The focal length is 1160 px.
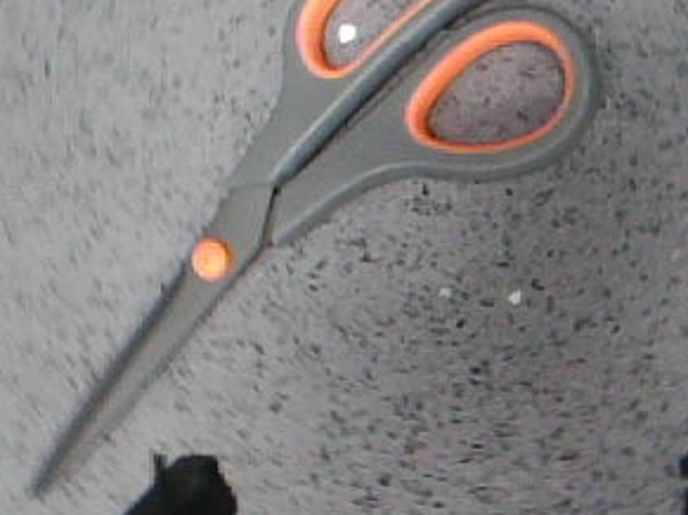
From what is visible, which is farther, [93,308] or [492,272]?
[93,308]

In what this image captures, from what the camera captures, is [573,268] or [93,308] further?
[93,308]

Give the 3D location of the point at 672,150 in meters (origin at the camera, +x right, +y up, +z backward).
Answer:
(0.079, 0.026, -0.275)

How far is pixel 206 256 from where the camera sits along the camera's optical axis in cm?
30.7

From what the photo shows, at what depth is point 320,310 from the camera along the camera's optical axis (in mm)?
304

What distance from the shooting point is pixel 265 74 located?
315 millimetres

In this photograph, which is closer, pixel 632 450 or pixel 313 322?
pixel 632 450

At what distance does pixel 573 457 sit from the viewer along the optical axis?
27.8cm

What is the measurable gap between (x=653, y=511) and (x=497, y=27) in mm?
122

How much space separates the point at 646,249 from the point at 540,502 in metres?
0.066

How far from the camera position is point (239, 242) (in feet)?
1.014

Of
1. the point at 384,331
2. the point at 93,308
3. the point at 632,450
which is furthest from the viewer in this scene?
the point at 93,308

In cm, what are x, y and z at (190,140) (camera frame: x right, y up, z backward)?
(-4.1, 3.2, -32.2)

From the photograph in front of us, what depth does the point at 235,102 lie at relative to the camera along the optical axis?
318 millimetres

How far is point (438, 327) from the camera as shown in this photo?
0.960ft

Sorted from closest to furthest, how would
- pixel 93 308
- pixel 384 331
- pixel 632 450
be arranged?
pixel 632 450, pixel 384 331, pixel 93 308

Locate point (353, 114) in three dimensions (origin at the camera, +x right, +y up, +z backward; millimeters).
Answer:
(2, 37, -298)

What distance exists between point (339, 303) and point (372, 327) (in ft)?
0.036

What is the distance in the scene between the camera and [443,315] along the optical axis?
29.2 cm

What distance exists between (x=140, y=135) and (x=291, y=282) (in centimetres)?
6.1

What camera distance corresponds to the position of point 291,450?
304mm

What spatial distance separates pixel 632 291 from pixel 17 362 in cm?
17.0

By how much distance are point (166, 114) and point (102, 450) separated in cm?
9.2
